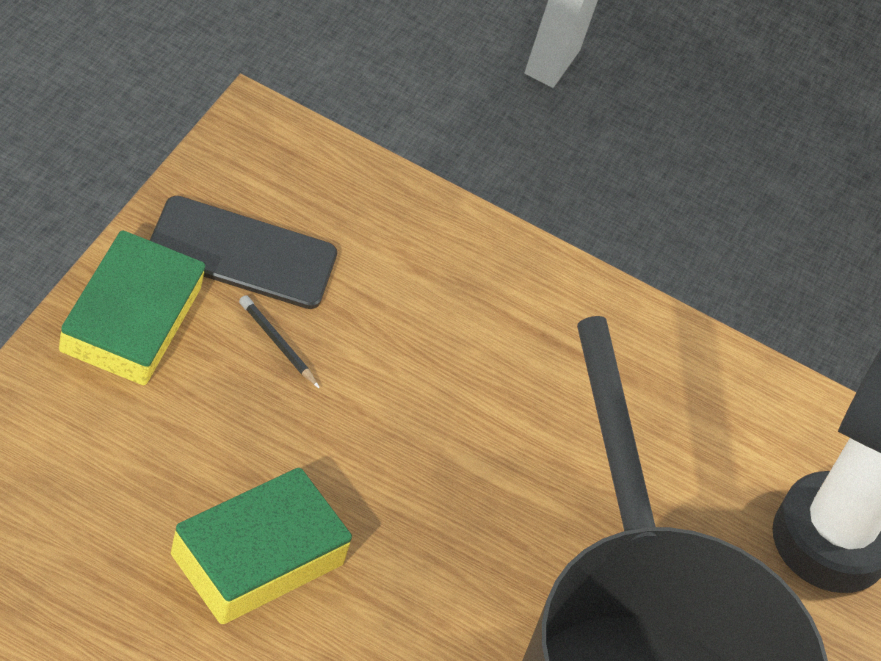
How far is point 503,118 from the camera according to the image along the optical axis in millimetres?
3134

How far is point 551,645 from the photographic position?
1631 millimetres

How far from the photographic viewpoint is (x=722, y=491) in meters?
1.755

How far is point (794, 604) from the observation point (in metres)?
1.566

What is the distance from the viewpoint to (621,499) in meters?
1.589

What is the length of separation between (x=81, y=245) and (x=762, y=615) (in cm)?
144.7

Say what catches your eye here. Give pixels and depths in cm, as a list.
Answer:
- pencil [277,338]: 174.8 cm
- phone [247,251]: 179.6 cm

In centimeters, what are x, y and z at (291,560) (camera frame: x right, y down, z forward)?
(-10.5, 16.1, 159.1)

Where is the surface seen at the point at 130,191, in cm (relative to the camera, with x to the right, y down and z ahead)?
(-39.8, -17.9, 291.4)

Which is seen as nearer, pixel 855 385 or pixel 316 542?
pixel 316 542

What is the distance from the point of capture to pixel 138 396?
1.698 metres

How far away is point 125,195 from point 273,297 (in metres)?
1.169

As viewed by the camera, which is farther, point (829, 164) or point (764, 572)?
point (829, 164)

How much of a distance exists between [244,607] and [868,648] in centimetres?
46.9

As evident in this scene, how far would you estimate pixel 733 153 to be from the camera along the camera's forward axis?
3.185 meters

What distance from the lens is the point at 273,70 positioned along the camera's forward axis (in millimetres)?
3101

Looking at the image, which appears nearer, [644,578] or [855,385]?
[644,578]

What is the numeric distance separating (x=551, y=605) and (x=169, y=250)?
425 millimetres
